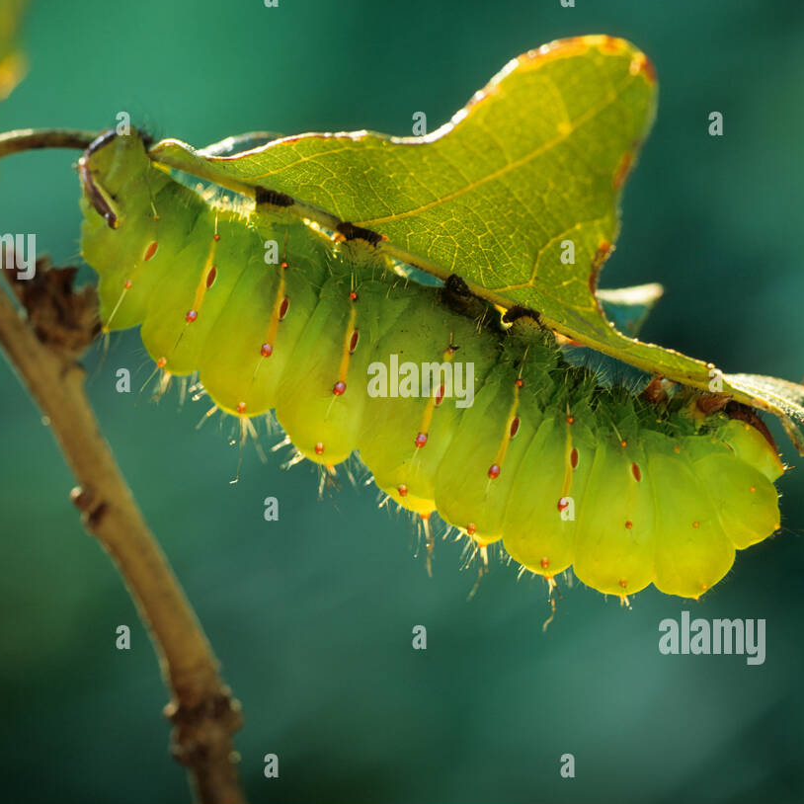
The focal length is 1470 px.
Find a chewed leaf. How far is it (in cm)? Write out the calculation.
Position in the image: (483, 178)
Opposite edges: (155, 158), (633, 162)
Apparent size = sqrt((633 - 155)^2 + (162 - 158)^2) = 478 px
Real size: about 4.2 cm
Depth = focal length * real size / apparent size = 1470 * 4.2 / 478 = 12.9 cm
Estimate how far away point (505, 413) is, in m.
0.164
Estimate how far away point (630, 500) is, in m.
0.166
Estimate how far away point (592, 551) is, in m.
0.166
